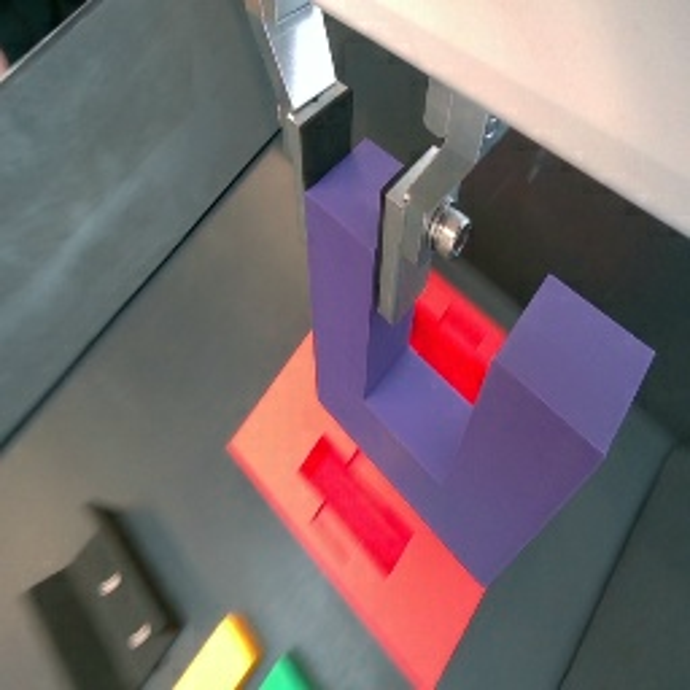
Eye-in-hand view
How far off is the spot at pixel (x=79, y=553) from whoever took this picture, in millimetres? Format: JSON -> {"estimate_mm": 421}
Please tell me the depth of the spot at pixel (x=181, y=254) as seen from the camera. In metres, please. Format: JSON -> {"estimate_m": 0.534}
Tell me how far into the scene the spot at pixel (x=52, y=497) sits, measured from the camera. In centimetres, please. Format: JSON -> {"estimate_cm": 45.0}
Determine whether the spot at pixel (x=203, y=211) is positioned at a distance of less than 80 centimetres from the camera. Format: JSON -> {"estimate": true}
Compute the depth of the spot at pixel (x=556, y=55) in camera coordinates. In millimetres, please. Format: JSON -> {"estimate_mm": 61}
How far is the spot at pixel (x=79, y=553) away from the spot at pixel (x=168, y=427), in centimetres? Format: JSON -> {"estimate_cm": 12.4}
